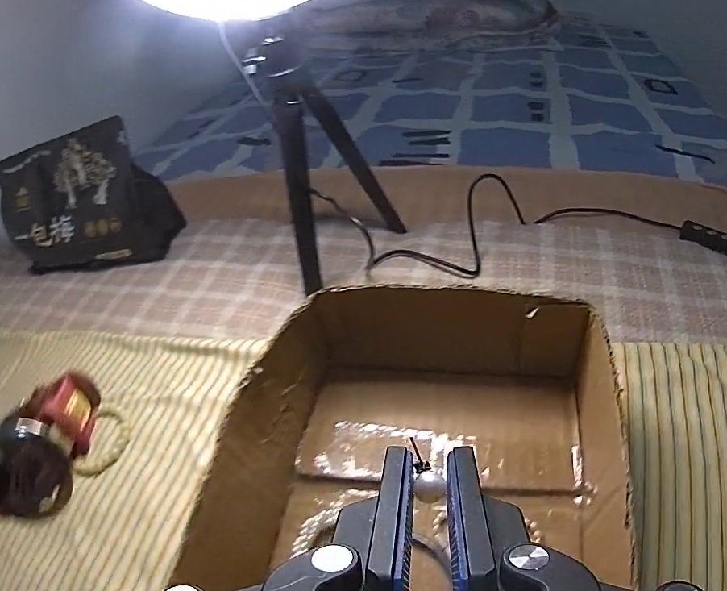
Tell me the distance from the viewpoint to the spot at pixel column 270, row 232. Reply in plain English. 474 mm.
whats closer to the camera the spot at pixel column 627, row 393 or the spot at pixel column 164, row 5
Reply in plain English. The nearer one is the spot at pixel column 627, row 393.
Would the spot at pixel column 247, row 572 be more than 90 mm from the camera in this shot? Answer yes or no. Yes
